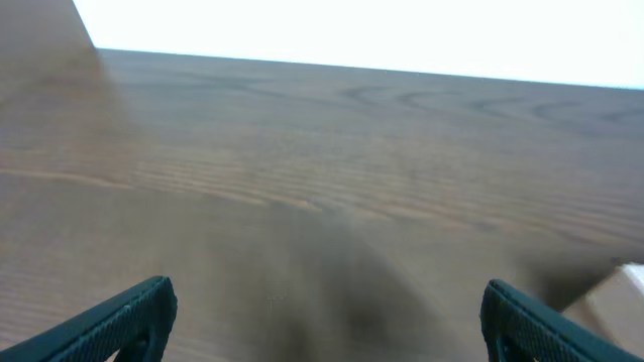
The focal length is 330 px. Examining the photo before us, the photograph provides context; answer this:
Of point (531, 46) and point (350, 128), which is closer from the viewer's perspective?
point (350, 128)

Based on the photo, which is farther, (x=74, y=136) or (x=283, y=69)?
(x=283, y=69)

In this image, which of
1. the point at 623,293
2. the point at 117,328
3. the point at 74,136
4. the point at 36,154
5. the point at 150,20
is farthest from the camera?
the point at 150,20

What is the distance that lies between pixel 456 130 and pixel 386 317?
295 millimetres

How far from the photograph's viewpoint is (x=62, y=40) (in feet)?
1.942

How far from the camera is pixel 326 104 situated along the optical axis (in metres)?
0.504

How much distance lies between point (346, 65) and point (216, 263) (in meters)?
0.425

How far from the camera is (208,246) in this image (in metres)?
0.320

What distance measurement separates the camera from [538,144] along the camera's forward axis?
1.431 feet

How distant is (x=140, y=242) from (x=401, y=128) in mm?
349

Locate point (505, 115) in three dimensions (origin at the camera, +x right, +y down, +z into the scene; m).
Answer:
(0.274, -0.098, 0.485)

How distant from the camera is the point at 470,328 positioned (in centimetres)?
26.5

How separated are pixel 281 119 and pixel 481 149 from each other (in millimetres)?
278

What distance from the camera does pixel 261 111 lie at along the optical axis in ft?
1.607

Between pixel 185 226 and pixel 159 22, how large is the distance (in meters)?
0.448

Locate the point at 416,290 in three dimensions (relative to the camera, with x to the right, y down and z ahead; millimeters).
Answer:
(83, 97, 288)

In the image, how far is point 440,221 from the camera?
344 mm

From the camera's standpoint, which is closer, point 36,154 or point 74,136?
point 36,154

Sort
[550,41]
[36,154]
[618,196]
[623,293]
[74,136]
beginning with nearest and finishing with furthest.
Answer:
1. [623,293]
2. [618,196]
3. [36,154]
4. [74,136]
5. [550,41]

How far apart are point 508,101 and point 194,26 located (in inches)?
21.65

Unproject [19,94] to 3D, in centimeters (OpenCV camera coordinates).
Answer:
(-48.6, -14.0, 52.6)

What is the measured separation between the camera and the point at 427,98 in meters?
0.519

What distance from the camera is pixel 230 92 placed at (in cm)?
53.0
